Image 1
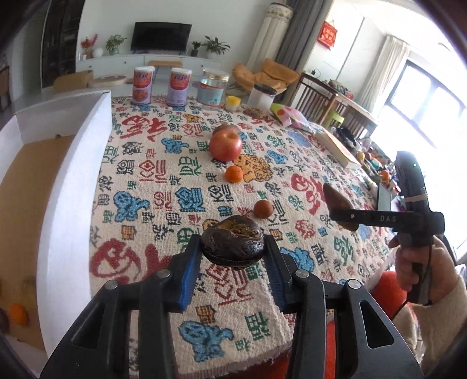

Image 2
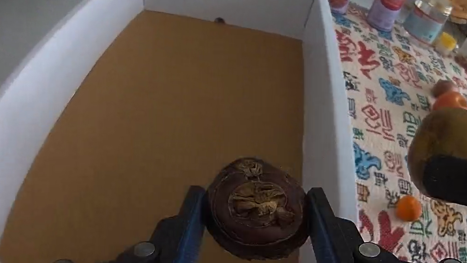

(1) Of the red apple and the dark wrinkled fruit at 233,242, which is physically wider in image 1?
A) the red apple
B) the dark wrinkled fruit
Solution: A)
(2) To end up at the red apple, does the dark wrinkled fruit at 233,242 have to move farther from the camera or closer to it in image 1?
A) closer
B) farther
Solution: B)
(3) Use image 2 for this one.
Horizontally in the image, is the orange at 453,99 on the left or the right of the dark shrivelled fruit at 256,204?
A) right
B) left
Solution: A)
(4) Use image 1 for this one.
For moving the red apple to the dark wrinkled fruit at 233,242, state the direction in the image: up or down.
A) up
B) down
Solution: B)
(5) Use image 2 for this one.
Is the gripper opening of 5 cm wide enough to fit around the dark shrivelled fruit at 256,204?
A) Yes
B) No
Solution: A)
